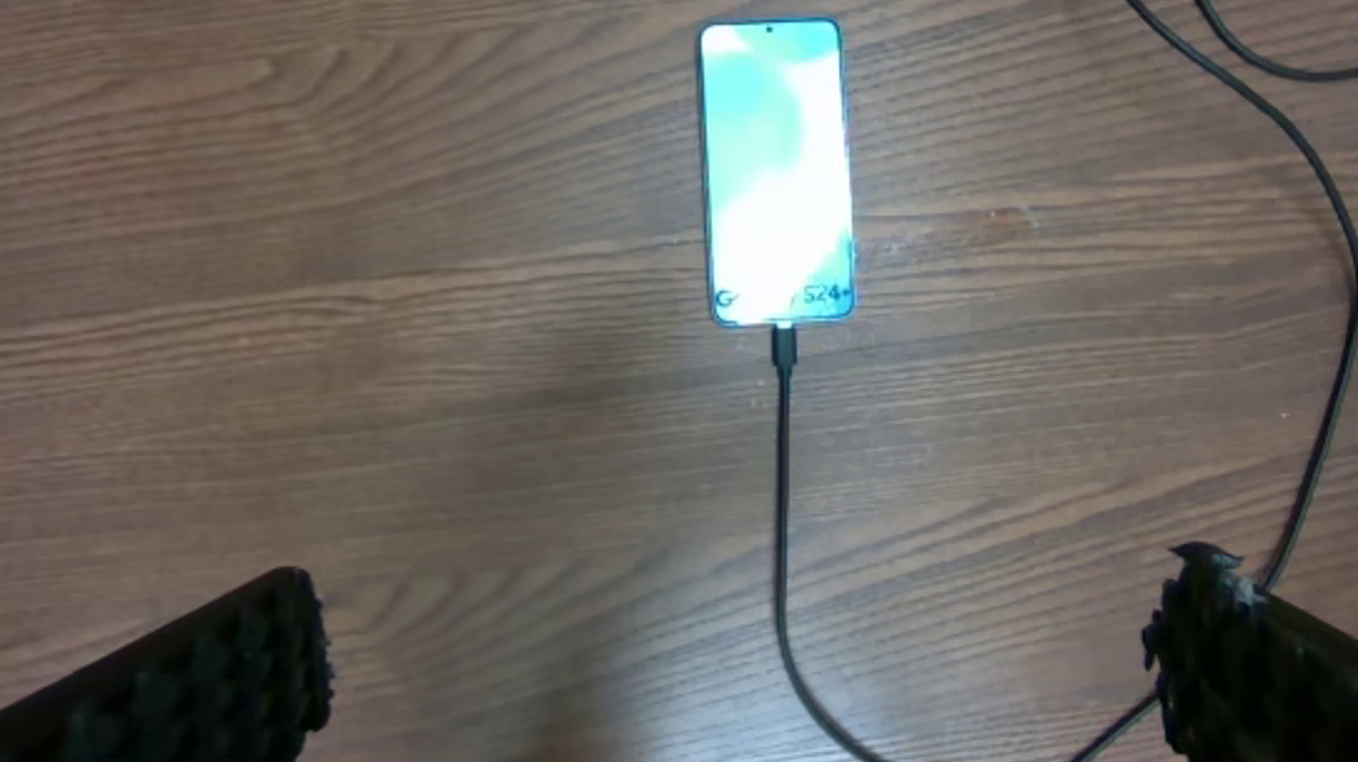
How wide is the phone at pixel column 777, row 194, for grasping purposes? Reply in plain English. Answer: The width across the phone at pixel column 777, row 194 works out to 0.074 metres.
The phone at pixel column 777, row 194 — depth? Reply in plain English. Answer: The distance from the camera to the phone at pixel column 777, row 194 is 0.425 metres.
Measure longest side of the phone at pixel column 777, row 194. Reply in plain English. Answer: The longest side of the phone at pixel column 777, row 194 is approximately 0.157 metres.
